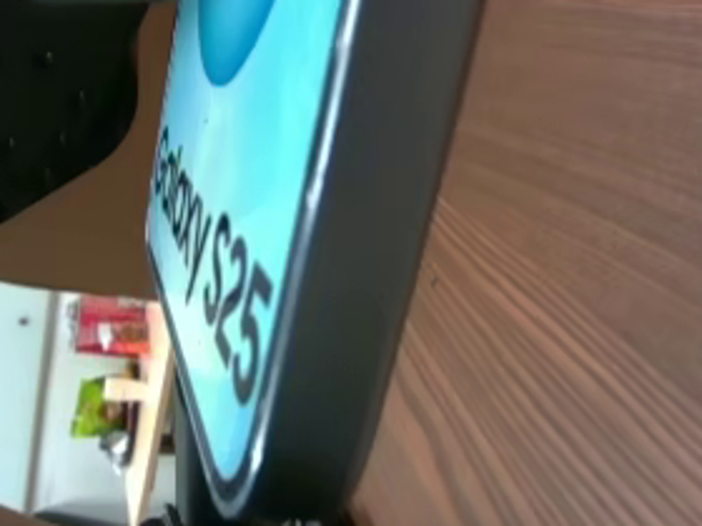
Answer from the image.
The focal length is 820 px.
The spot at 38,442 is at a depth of 237 centimetres.
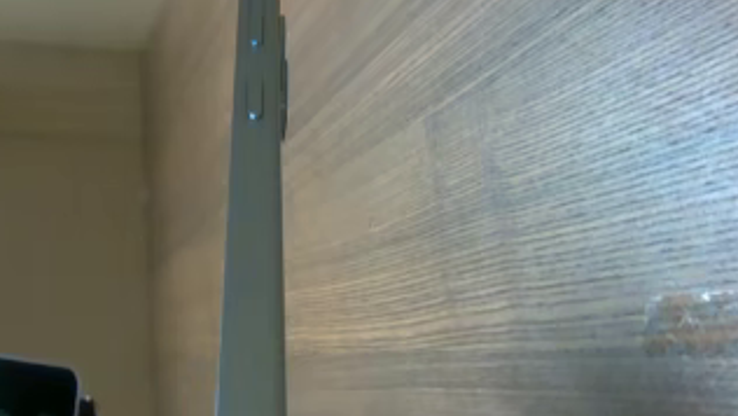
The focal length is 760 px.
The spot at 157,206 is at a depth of 82 centimetres.
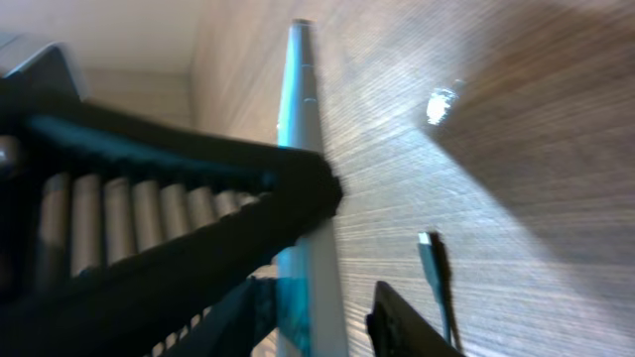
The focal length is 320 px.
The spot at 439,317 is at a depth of 19 centimetres.
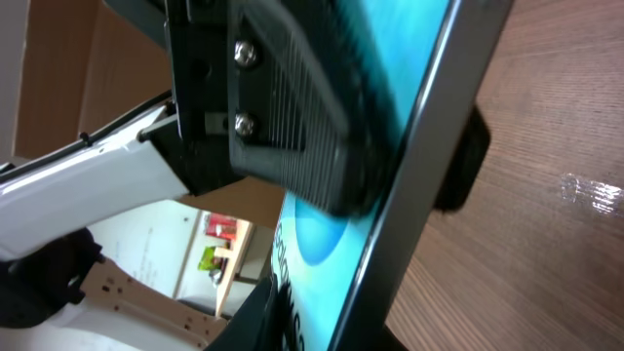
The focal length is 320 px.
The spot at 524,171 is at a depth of 25 centimetres.
